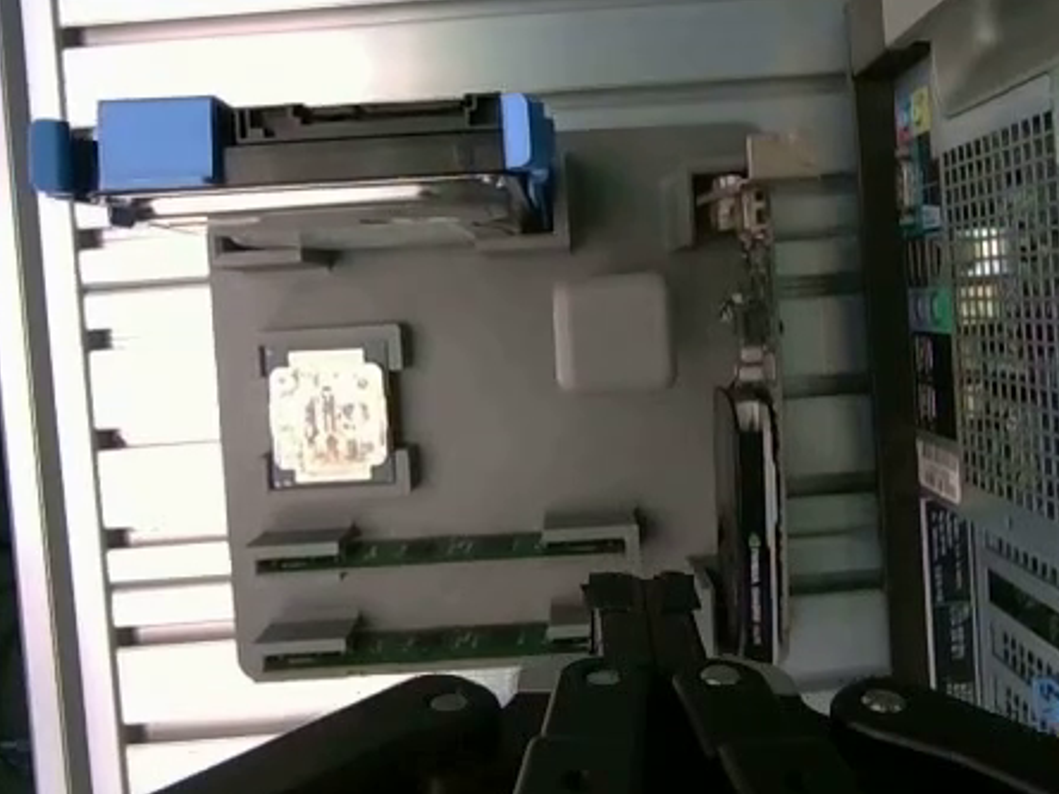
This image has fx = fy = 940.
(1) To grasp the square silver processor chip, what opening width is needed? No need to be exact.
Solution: 0.04 meters
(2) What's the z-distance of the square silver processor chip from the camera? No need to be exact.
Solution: The depth is 0.35 meters.
